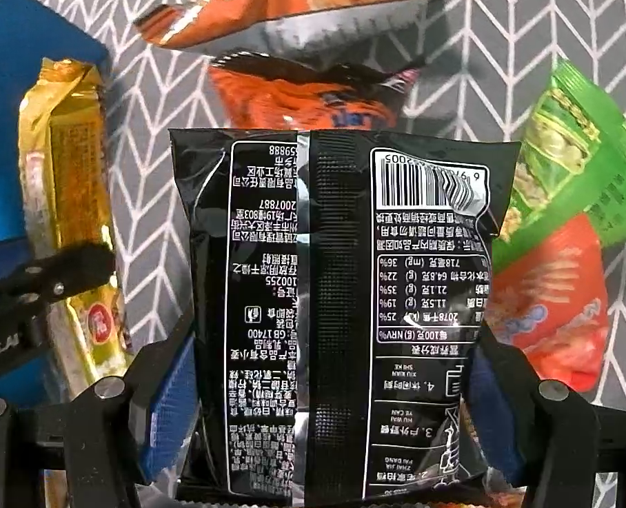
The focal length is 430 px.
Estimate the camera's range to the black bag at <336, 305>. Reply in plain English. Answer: From the lens, the black bag at <336, 305> is about 9.8cm away.
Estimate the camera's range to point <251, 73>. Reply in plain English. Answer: From the lens, point <251, 73> is about 18.3cm away.
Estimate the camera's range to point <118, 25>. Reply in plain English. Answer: From the lens, point <118, 25> is about 27.7cm away.
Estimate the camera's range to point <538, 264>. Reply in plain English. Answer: From the lens, point <538, 264> is about 14.5cm away.
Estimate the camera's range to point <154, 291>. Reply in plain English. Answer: From the lens, point <154, 291> is about 26.1cm away.
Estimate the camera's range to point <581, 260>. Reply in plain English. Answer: From the lens, point <581, 260> is about 13.8cm away.
